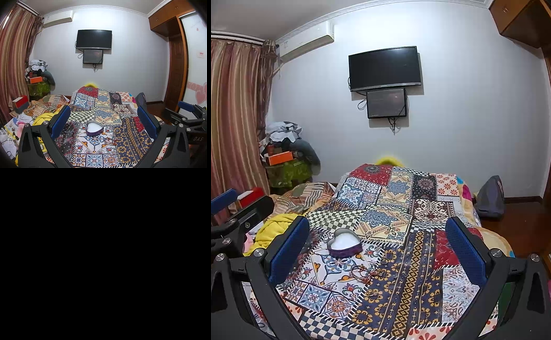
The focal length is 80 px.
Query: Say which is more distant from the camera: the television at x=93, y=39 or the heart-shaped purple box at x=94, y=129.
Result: The television.
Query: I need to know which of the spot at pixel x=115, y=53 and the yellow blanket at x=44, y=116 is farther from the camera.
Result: The spot at pixel x=115, y=53.
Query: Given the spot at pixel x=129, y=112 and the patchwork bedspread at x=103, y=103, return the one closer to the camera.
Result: The spot at pixel x=129, y=112.
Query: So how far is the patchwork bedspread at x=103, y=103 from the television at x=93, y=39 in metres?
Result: 1.27 m.
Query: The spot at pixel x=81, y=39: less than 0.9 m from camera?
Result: Nope.
